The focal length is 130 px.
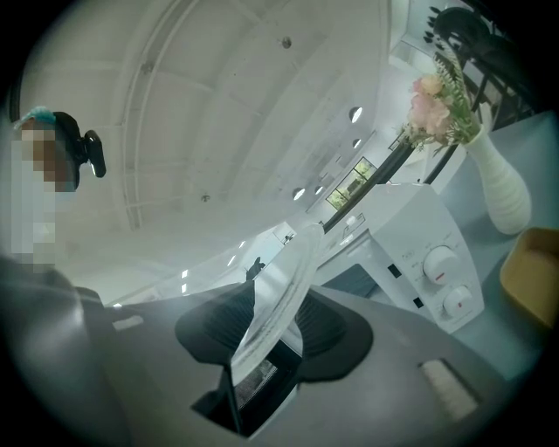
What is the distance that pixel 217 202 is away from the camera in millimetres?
3131

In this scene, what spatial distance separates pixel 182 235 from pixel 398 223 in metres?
3.702

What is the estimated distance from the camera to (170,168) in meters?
1.943

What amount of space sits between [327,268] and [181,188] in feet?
10.014

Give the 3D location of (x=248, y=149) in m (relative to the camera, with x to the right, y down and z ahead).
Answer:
(-0.678, -1.637, 2.809)

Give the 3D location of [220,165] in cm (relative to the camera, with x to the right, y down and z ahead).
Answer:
(-124.0, -119.4, 261.6)

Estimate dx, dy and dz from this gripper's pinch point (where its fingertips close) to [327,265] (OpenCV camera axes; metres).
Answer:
(0.080, 0.014, 0.077)

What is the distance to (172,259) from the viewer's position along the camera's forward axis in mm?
2855

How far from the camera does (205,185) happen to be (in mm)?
2665

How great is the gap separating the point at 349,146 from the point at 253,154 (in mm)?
4013

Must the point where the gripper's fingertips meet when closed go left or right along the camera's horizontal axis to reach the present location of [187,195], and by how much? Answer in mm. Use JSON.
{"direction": "left", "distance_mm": 1933}

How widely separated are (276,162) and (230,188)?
4.836ft

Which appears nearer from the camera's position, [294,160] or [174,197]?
[174,197]

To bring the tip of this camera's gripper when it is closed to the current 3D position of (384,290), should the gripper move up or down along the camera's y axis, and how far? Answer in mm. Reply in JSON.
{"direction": "down", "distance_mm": 46}

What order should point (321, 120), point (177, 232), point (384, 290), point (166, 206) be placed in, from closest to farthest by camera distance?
point (384, 290)
point (166, 206)
point (177, 232)
point (321, 120)

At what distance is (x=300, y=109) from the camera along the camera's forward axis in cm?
270.4

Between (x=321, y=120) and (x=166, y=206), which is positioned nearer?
(x=166, y=206)

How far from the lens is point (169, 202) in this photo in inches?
89.87

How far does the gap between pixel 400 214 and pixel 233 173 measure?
3.288 metres

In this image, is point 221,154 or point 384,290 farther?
point 221,154

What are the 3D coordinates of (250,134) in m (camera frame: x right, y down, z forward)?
(-0.601, -1.869, 2.563)

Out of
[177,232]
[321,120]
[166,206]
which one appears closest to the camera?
[166,206]

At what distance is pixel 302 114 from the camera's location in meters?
2.867

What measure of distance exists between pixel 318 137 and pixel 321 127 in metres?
0.345

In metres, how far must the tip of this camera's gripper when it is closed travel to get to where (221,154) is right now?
3.001

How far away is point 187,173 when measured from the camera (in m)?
2.233

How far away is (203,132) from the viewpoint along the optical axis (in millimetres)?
1944
